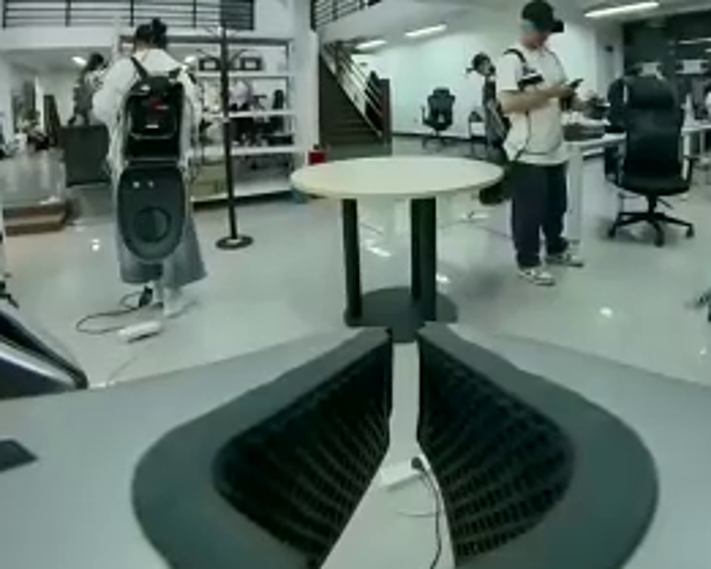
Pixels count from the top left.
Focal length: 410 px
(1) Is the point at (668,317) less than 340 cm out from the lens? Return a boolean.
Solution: True
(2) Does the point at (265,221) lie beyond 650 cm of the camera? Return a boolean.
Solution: False
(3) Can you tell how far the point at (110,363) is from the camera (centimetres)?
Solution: 182.1 cm.
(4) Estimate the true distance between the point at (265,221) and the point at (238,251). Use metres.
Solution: 0.786 m.
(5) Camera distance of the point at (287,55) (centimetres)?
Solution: 428.4 cm.
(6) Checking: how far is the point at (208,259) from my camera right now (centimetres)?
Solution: 301.4 cm.
